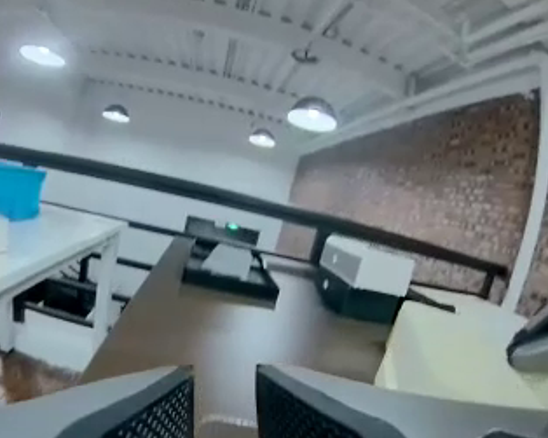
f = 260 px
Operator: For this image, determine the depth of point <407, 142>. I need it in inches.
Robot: 120.8in
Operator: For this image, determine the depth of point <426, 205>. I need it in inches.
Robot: 103.8in
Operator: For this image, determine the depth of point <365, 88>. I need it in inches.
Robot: 144.0in
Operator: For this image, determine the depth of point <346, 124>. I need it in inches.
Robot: 169.9in
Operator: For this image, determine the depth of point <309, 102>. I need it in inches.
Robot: 96.8in
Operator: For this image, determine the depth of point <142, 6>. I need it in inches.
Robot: 86.4in
